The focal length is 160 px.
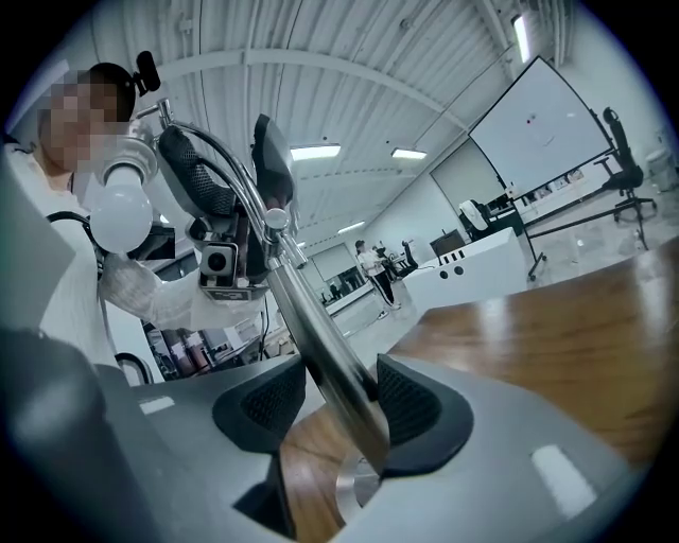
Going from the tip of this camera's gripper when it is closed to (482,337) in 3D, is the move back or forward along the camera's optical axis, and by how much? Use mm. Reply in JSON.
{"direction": "forward", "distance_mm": 115}

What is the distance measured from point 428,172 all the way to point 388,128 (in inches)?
88.45

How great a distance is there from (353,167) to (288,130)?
1.552 m

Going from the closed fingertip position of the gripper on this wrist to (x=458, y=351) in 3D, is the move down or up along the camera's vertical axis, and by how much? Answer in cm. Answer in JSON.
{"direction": "down", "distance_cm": 8.9}

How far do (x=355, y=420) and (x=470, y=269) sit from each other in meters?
1.831

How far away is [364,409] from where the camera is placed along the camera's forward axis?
0.252 ft

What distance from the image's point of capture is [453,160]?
2958 millimetres

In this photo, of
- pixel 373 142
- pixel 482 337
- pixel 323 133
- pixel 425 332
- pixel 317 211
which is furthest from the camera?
pixel 317 211

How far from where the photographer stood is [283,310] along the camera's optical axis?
97mm

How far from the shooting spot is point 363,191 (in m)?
3.729

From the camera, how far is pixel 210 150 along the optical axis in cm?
114.9

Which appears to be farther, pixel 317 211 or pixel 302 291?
pixel 317 211

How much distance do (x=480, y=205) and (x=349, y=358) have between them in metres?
3.359

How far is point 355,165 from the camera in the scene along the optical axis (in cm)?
272.0

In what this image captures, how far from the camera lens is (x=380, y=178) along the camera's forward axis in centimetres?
342.1

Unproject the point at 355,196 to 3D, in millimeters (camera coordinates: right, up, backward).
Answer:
(404, 1956, -3840)

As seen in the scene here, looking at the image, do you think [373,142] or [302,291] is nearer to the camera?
[302,291]

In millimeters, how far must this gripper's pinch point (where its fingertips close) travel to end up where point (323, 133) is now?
2540

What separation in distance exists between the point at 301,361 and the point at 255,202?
0.114 m

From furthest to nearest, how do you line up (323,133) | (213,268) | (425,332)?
(323,133) > (425,332) > (213,268)

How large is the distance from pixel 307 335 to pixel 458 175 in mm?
4832

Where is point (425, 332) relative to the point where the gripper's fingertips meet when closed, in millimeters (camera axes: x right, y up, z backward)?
(221, -95, -253)

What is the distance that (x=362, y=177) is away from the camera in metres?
3.139

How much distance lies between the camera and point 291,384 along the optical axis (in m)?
0.077

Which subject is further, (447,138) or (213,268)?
(447,138)

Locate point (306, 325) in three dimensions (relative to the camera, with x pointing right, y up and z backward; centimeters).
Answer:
(-2.0, -3.1, -9.2)

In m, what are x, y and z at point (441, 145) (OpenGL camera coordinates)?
(2.443, 3.067, -2.849)
